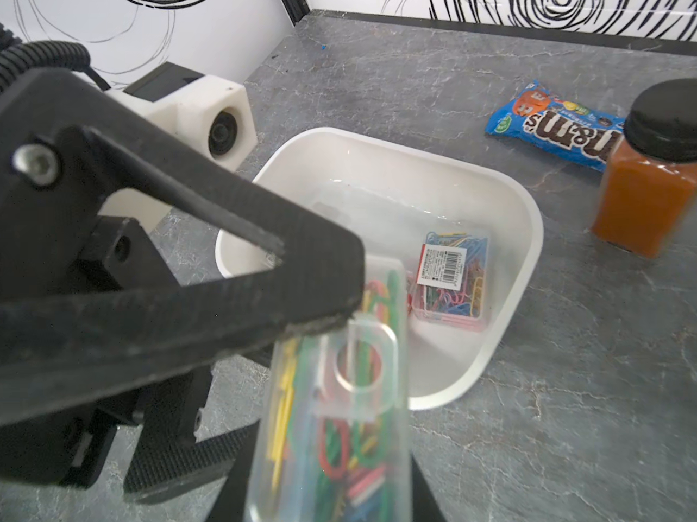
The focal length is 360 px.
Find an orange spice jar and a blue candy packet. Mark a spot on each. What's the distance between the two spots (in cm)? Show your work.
Orange spice jar: at (657, 189), depth ~ 19.9 cm
Blue candy packet: at (557, 132), depth ~ 30.1 cm
Offset across the image ~ 5.3 cm
Depth offset = 30.1 - 19.9 = 10.2 cm
Total distance = sqrt(offset across the image**2 + depth offset**2) = sqrt(5.3**2 + 10.2**2) = 11.5 cm
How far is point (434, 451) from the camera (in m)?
0.241
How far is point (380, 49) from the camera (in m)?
0.495
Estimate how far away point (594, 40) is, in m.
0.365
